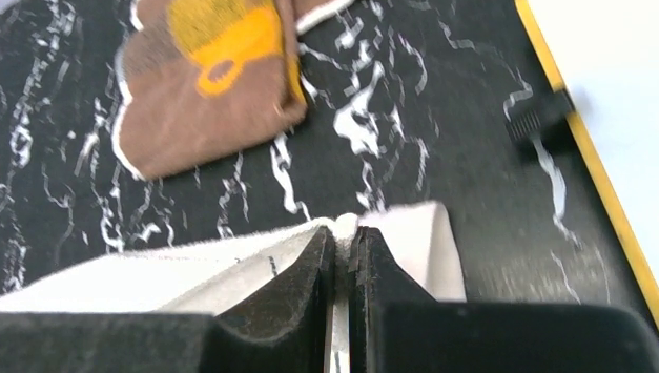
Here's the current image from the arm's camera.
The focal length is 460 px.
distance from camera to point column 644, row 143 - 16 centimetres
range point column 307, row 165 to point column 305, row 70 - 7 centimetres
nearer item, point column 3, row 140 vs point column 612, row 167 - point column 612, row 167
depth to point column 307, row 165 - 28 centimetres
